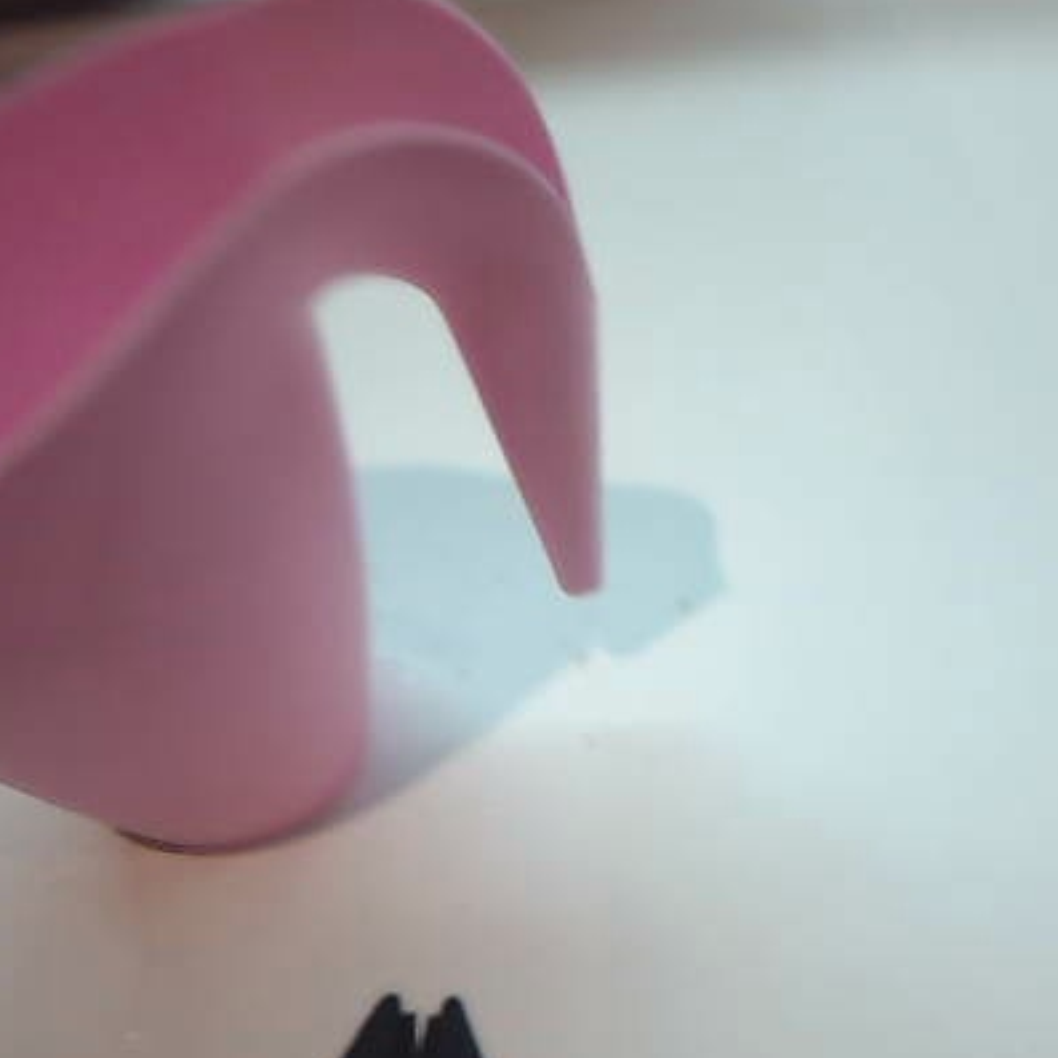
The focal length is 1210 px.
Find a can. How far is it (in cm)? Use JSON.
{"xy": [123, 478], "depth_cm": 21.1}
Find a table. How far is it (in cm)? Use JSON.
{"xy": [952, 742], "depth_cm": 34.9}
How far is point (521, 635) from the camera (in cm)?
39.4
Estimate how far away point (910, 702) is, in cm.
35.8
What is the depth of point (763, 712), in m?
0.364
